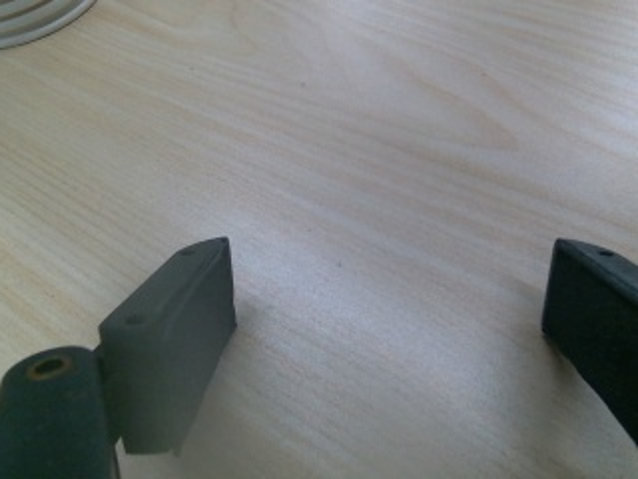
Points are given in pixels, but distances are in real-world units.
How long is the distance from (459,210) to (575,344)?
50mm

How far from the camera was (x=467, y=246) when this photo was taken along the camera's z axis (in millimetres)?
113

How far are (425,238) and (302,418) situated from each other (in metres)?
0.055

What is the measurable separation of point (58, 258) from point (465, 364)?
108 mm

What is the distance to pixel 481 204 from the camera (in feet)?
0.391

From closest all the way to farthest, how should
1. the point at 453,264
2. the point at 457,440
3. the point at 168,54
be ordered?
the point at 457,440 < the point at 453,264 < the point at 168,54

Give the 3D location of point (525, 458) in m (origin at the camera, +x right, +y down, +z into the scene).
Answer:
(0.044, 0.046, 0.088)

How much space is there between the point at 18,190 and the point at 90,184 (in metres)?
0.021

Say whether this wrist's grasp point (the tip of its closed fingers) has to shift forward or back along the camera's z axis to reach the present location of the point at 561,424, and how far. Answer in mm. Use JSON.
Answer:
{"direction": "back", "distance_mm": 20}

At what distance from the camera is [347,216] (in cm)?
12.0

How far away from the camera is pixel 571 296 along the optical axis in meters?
0.079

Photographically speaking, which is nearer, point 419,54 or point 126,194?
point 126,194

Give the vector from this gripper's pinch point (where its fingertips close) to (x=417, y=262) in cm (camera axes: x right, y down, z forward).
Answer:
(0.9, 0.0, 0.1)

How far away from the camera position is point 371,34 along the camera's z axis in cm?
15.7

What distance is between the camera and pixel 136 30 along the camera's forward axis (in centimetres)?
16.6

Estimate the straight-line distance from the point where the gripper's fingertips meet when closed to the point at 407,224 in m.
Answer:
0.014

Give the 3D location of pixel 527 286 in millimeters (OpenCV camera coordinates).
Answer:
(53, 12, 107)

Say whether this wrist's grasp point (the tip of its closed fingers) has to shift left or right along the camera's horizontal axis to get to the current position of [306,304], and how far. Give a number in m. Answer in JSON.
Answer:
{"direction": "left", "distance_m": 0.020}

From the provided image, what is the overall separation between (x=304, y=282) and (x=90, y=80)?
0.107m

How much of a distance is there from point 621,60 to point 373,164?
0.326ft

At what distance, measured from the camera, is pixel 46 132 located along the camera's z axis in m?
0.143

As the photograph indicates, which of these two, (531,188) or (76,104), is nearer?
(531,188)

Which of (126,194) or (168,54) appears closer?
(126,194)

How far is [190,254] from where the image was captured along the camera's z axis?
85 mm

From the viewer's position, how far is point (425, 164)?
0.127 meters

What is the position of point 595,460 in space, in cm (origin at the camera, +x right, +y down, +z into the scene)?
(5.9, 4.7, 8.7)

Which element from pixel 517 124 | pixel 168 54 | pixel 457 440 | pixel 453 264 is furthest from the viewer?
pixel 168 54
